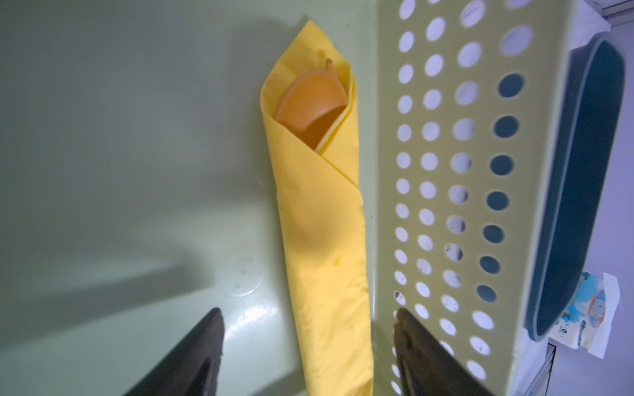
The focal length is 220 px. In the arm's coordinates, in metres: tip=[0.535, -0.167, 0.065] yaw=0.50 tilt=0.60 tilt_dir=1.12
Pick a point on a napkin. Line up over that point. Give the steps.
Napkin: at (322, 223)
Where the gripper would land: (290, 300)
Offset right in the image ~ 0.013 m
Offset up in the image ~ 0.038 m
Image right, in the arm's axes = (cos(yaw), sin(yaw)) = (cos(0.50), sin(0.50)) = (0.878, 0.479)
Image up, in the arm's axes = (-sin(yaw), cos(yaw)) = (-0.479, 0.878)
Move = offset right * image right + offset up * image up = 0.013 * (0.878, 0.479) + 0.038 * (-0.479, 0.878) = (-0.007, 0.040) m
New position = tip + move = (0.535, -0.167) + (-0.007, 0.040) = (0.528, -0.127) m
Length of the move = sqrt((-0.007)**2 + 0.040**2) = 0.041 m
Lined up before moving (within 0.02 m)? 0.041 >= 0.02, so no
